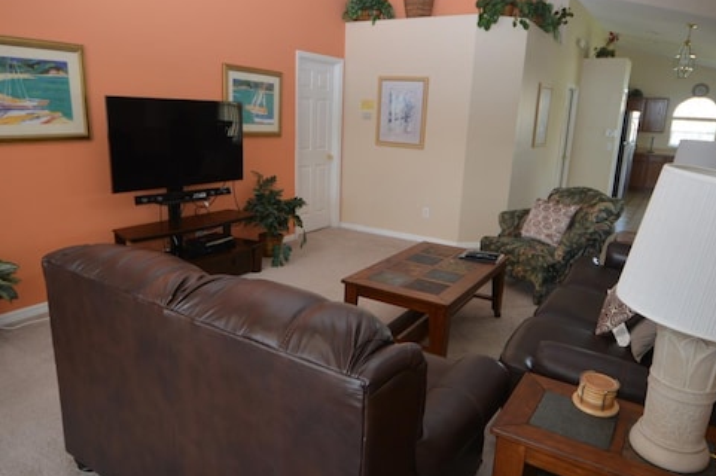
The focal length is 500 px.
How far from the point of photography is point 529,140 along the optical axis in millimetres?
5799

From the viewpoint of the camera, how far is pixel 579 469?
127 cm

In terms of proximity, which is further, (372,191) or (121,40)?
(372,191)

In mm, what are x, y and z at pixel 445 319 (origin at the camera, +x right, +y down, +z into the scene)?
(474, 435, 2705)

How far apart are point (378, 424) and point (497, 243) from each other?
10.7 ft

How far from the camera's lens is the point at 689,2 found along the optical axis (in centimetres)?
528

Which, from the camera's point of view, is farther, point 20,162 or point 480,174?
point 480,174

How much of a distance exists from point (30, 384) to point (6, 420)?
0.31 m

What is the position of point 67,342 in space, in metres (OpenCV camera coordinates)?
(-0.99, 0.36, 1.75)

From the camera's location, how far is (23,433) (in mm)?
2263

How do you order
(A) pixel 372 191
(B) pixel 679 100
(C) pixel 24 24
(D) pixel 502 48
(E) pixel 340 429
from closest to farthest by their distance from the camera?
(E) pixel 340 429
(C) pixel 24 24
(D) pixel 502 48
(A) pixel 372 191
(B) pixel 679 100

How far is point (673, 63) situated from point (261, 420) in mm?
11857

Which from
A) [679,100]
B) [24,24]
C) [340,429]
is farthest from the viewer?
[679,100]

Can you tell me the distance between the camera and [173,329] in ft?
4.48

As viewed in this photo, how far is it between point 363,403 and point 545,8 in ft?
17.3

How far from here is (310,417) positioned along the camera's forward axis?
1150mm

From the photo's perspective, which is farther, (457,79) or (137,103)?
(457,79)

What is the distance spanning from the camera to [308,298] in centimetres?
127

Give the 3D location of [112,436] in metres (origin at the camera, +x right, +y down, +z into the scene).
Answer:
(-0.82, 0.66, 1.72)

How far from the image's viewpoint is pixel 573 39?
6707 mm

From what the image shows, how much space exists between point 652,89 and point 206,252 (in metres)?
10.4

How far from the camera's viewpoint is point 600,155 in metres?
7.78

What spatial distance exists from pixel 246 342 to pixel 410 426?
45 centimetres
